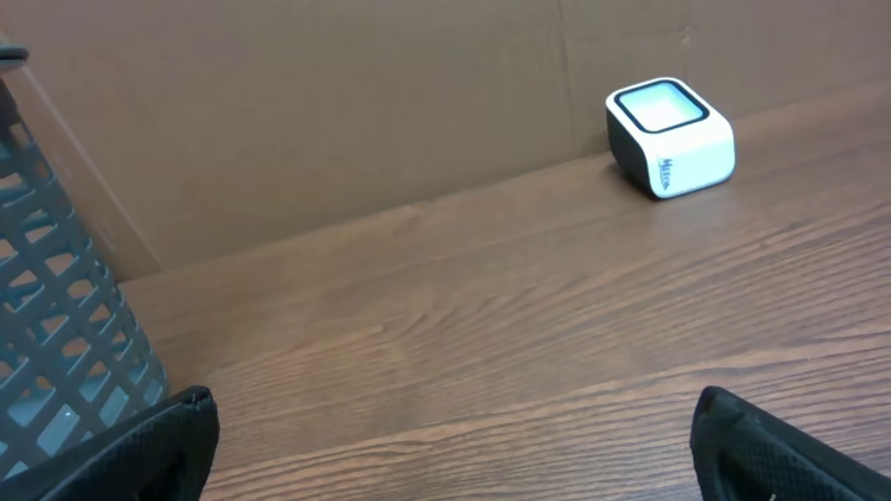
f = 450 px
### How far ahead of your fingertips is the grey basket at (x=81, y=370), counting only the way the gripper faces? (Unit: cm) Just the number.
13.6

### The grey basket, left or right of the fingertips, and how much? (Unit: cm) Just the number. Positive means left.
21.7

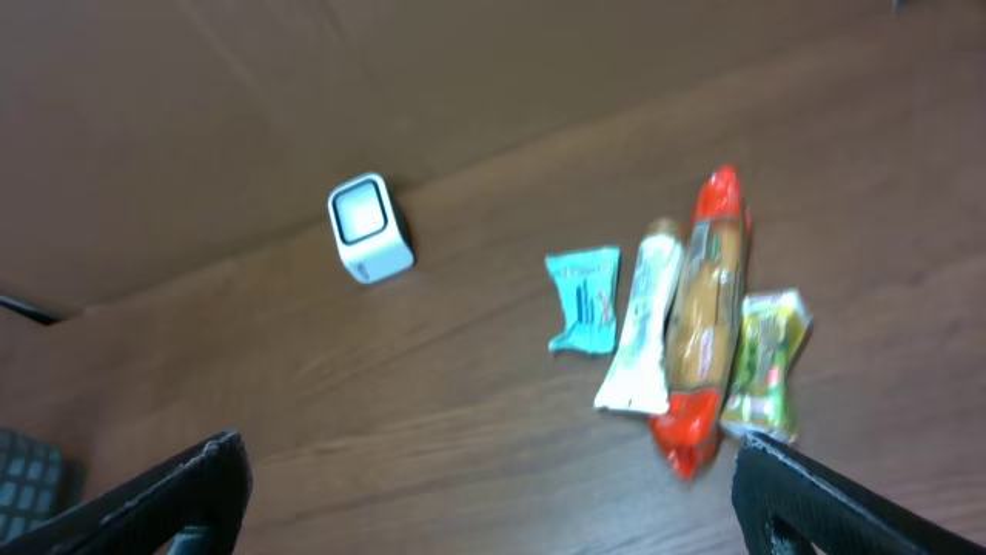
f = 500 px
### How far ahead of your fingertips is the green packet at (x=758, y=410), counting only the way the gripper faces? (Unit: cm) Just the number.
25.2

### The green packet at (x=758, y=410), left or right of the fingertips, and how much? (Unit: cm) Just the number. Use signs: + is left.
-21.8

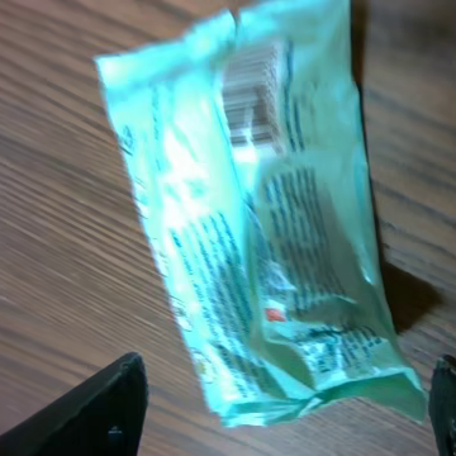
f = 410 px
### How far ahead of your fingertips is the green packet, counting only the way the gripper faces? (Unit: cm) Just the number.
3.0

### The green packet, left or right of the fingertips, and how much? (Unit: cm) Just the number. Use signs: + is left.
1.3

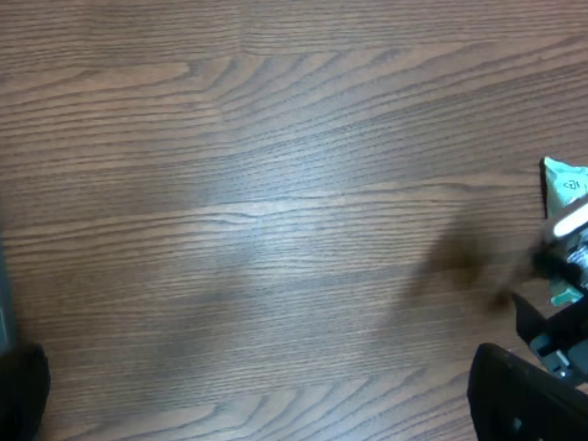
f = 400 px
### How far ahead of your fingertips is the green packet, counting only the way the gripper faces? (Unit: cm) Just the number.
27.6

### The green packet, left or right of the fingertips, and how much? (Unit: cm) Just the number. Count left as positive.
-29.7

